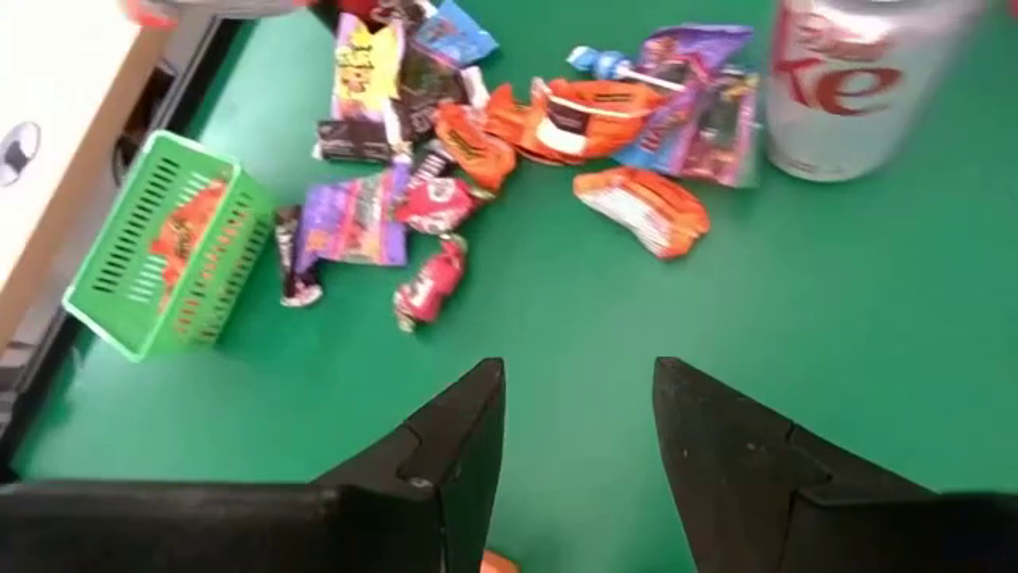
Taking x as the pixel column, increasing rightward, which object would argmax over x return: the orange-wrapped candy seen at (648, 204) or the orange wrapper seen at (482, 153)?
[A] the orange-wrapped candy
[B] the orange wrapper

A

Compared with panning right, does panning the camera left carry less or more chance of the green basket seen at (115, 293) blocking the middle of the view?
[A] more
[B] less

A

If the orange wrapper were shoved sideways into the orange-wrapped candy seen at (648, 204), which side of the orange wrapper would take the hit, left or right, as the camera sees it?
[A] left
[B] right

B

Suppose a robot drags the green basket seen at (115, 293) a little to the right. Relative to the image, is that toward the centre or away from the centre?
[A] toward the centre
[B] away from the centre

A

